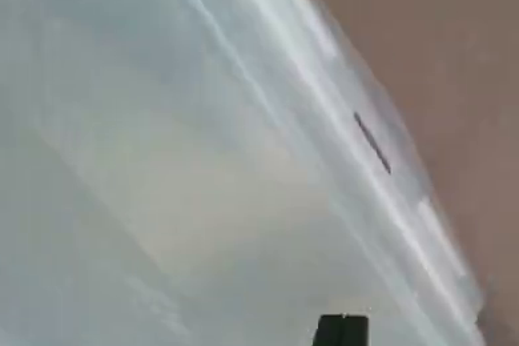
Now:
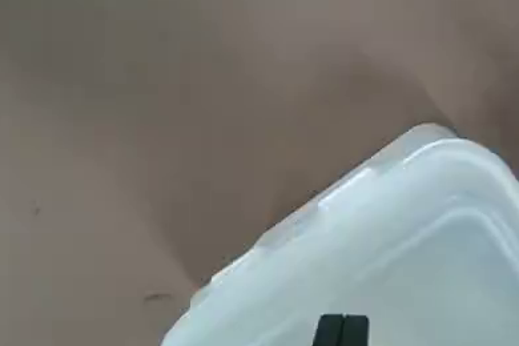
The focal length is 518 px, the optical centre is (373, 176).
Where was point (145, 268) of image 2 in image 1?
out of view
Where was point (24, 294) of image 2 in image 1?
out of view
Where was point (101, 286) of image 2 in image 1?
out of view
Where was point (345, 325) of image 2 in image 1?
on the gripper
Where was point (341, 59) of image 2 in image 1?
out of view
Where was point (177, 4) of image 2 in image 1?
out of view
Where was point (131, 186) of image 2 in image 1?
out of view
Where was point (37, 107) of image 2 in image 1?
out of view
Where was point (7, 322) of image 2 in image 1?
out of view
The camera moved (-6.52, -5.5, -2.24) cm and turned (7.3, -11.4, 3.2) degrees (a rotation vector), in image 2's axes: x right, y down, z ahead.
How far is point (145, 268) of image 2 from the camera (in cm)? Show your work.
Match in image 1: out of view, so can't triangulate
Depth by eye ≈ 30.5 cm
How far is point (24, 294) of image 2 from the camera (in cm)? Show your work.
Match in image 1: out of view, so can't triangulate
Depth by eye ≈ 31.3 cm
